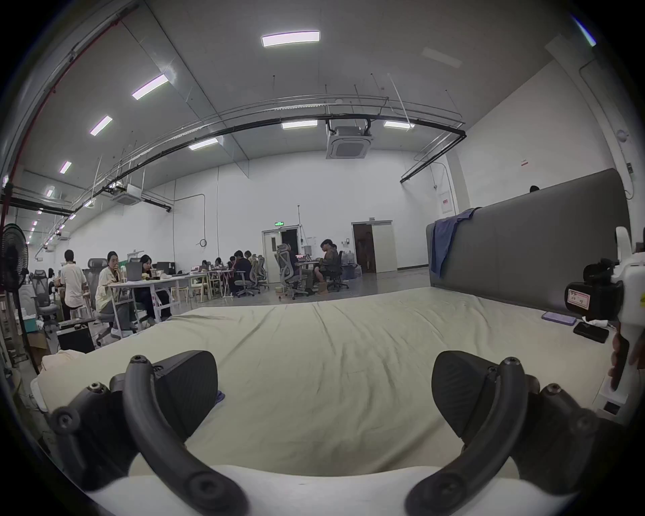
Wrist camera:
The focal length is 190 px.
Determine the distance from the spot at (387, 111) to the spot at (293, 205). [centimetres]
Best guess: 480.2 centimetres.
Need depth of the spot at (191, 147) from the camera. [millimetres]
About 5015 millimetres.
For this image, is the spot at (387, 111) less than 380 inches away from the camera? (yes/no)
yes
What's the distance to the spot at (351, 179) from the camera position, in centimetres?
I'd say 737.4 centimetres.
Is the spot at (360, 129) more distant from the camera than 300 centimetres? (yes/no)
yes
